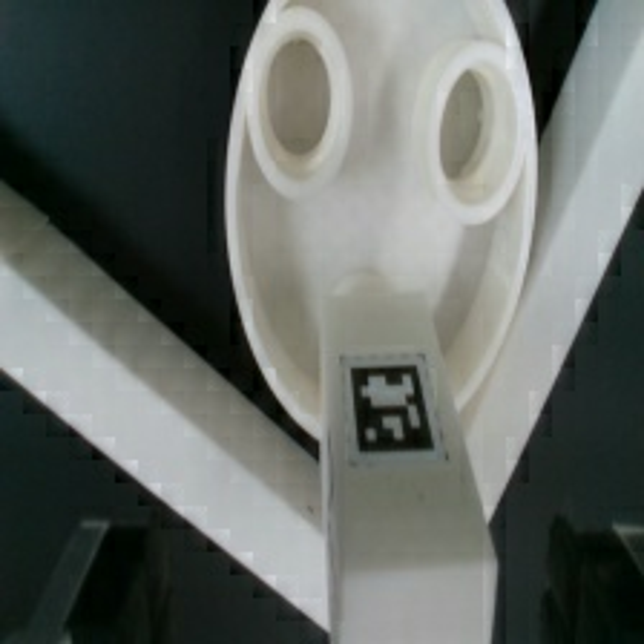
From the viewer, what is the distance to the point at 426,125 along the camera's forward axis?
0.486 feet

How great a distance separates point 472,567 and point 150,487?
11.1 centimetres

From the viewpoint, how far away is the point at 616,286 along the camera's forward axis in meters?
0.190

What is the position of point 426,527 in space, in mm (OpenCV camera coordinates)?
(23, 27, 104)

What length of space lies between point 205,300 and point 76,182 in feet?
0.169

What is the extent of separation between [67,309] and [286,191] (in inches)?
2.93

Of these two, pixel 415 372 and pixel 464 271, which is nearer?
pixel 415 372

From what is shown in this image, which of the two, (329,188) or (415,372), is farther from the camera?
(329,188)

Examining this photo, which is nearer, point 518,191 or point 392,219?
point 518,191

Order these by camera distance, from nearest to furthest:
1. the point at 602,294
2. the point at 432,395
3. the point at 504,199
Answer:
the point at 432,395 < the point at 504,199 < the point at 602,294

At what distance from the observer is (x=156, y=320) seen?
0.177 meters

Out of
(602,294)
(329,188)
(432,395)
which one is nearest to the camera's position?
(432,395)

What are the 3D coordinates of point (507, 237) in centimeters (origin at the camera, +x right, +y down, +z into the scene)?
(6.3, -1.6, 15.8)

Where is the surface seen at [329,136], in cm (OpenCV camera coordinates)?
(0.1, -3.3, 14.8)

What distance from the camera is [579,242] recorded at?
156mm

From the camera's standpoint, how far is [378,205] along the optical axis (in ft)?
0.562

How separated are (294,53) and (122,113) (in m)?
0.063

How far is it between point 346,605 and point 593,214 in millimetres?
116

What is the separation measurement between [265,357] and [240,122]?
44mm

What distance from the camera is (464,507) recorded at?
108 mm

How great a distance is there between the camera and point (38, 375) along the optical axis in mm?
148

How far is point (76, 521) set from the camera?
19.2cm

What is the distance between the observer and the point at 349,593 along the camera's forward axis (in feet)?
0.323
